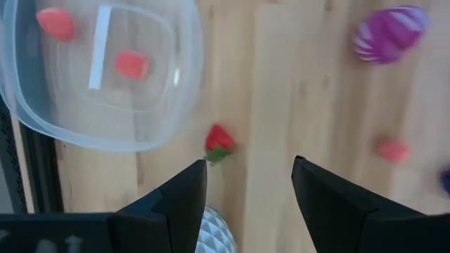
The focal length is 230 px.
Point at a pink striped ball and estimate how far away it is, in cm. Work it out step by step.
Location: (391, 31)
Endpoints: (373, 13), (406, 49)
Apparent size = √((406 - 373)² + (49 - 13)²) = 49 px
Real size ≈ 4.4 cm
Depth = focal length × real size / apparent size = 230 × 4.4 / 49 = 20.7 cm
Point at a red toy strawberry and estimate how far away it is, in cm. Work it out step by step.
Location: (219, 143)
Endpoints: (206, 153), (228, 134)
Apparent size = √((228 - 206)² + (153 - 134)²) = 29 px
Real size ≈ 3.2 cm
Depth = focal length × real size / apparent size = 230 × 3.2 / 29 = 25.4 cm
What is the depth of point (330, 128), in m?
0.259
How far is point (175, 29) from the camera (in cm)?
23.8
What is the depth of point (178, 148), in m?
0.266
